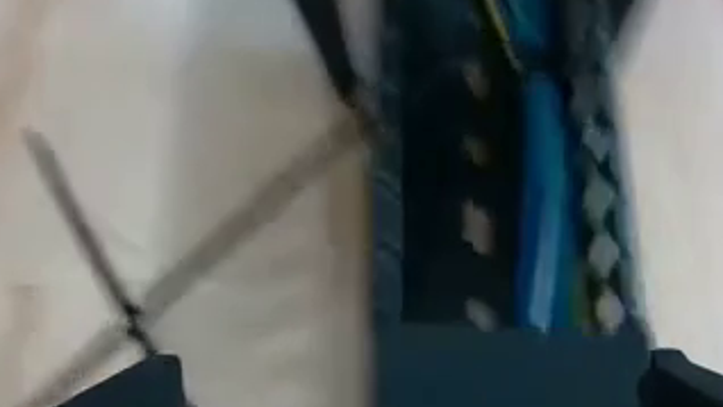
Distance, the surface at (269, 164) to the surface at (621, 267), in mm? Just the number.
100
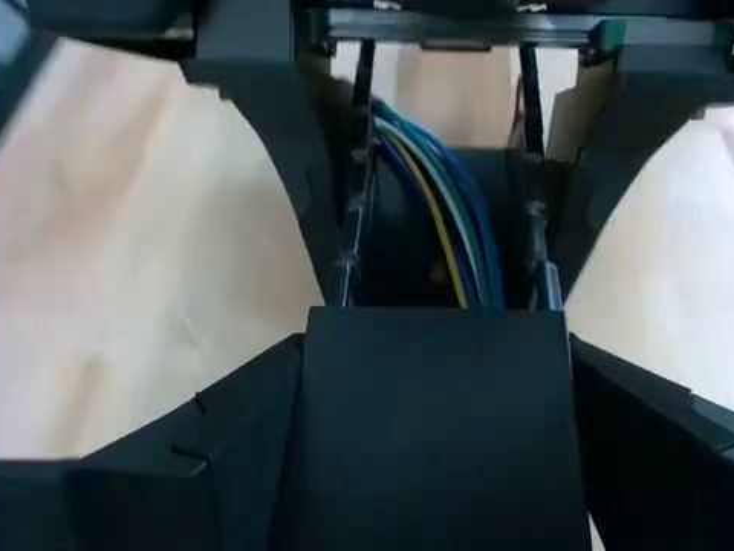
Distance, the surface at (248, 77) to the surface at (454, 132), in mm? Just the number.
103
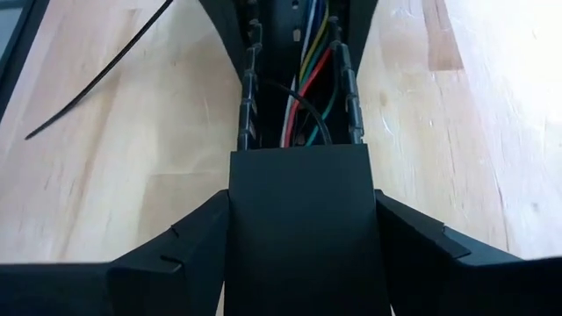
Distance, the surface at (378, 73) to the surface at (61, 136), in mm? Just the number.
193
